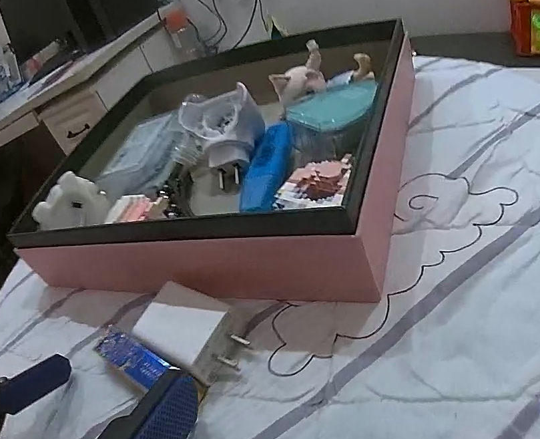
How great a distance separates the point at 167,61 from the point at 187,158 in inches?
45.30

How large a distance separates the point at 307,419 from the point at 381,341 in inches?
1.88

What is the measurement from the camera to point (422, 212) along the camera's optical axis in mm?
214

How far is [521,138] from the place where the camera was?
22.5cm

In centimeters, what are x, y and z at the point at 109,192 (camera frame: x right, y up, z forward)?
(-13.2, 2.3, 31.8)

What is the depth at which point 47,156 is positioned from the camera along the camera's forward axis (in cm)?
233.7

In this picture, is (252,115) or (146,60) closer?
(252,115)

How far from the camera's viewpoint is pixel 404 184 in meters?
0.23

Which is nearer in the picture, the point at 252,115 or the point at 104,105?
the point at 252,115

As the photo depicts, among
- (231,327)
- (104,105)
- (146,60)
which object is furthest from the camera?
(146,60)

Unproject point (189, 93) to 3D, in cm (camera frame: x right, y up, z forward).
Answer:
(-8.9, 13.2, 41.7)

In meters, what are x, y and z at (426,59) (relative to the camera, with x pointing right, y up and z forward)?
(0.140, 0.156, 0.352)

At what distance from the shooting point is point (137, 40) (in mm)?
1206

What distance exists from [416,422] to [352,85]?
0.742 feet

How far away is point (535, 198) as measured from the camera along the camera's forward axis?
0.19 metres

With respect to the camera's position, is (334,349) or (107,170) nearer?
(334,349)

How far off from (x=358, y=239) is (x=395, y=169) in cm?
8.7

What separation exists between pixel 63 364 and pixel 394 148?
0.786 feet

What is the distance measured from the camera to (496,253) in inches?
6.91

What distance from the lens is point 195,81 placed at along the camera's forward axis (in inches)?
16.01

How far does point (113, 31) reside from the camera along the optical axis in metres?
1.17

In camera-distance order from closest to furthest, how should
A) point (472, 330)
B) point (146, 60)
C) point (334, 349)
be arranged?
point (472, 330)
point (334, 349)
point (146, 60)

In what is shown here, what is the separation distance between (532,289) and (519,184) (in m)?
0.07
